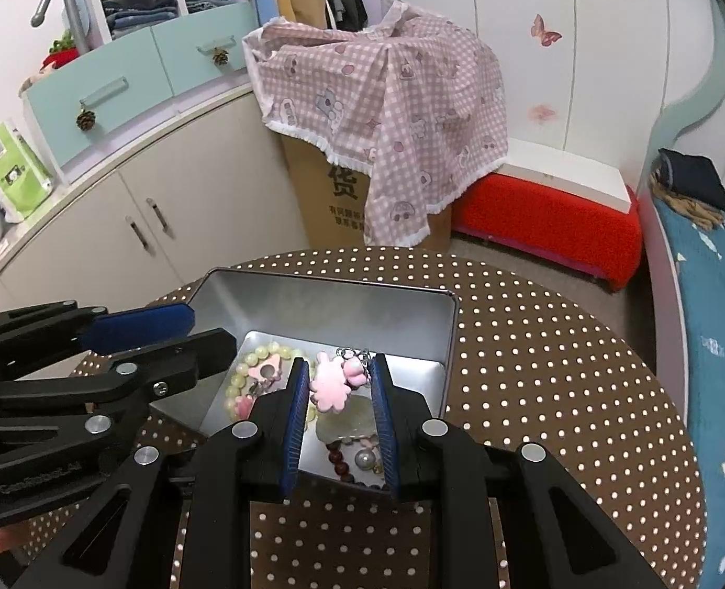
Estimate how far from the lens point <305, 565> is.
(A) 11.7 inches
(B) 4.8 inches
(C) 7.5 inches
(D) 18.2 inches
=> B
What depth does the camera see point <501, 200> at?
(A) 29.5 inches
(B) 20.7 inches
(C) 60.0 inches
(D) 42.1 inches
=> D
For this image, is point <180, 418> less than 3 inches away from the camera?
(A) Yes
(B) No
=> B
